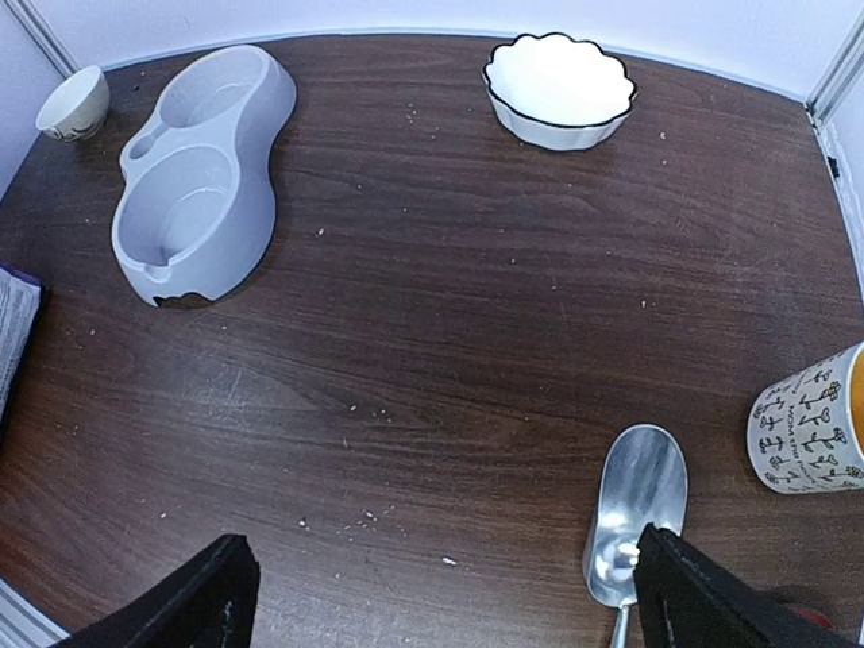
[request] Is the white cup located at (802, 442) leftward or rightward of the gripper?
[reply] right
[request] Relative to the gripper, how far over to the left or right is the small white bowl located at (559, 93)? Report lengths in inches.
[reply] right by 4.4
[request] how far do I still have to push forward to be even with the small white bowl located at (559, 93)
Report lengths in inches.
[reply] 14.9
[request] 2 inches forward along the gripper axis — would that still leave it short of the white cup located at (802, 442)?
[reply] yes
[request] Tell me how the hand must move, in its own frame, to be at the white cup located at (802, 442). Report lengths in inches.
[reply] right by 8.6, down by 2.5 and forward by 4.0
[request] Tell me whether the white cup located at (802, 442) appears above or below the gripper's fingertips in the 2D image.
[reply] above
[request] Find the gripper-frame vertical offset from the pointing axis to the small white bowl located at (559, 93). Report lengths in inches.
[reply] up by 5.0
